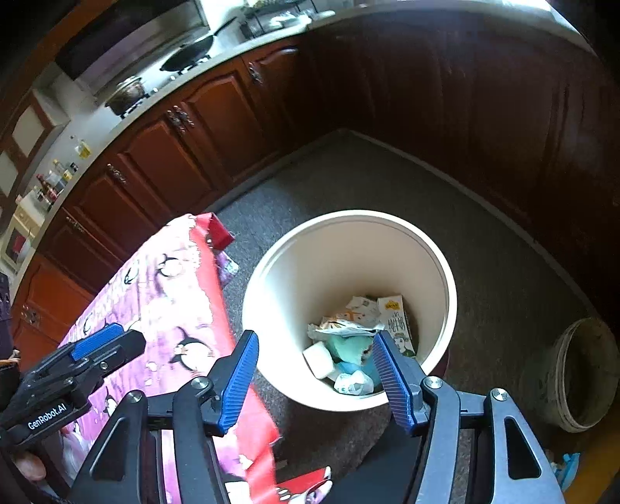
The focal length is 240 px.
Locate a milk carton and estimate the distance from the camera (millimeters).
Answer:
[397,322], 412 millimeters

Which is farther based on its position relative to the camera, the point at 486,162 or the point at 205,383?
the point at 486,162

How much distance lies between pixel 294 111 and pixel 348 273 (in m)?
1.106

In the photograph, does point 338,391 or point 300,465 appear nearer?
point 338,391

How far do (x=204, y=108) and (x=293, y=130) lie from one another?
51.9cm

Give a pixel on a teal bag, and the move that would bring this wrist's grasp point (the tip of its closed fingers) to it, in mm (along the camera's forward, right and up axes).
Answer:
(349, 345), offset (274, 64, -85)

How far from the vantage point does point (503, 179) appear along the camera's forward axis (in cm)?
57.1

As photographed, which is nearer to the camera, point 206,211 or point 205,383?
point 205,383

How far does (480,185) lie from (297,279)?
0.808m

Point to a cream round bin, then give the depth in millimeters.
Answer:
[341,264], 424 millimeters

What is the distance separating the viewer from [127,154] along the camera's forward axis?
790mm

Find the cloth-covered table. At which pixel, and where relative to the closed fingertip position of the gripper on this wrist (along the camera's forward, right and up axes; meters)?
(167, 295), offset (0.131, -0.182, 0.013)

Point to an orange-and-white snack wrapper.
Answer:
(349,318)

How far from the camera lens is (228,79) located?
0.804m

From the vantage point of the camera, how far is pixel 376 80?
2.460 feet

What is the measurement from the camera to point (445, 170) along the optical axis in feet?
2.720

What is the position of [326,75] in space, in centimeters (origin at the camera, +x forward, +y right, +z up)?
(96.1, 8.0, 109.0)

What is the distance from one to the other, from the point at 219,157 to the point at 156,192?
1.269 ft

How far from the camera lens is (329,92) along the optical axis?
3.494ft

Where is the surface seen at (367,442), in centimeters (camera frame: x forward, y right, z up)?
(52.3, 15.1, -44.9)

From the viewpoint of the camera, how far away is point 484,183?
0.667 metres

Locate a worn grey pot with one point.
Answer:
(581,372)

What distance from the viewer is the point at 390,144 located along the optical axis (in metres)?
1.052
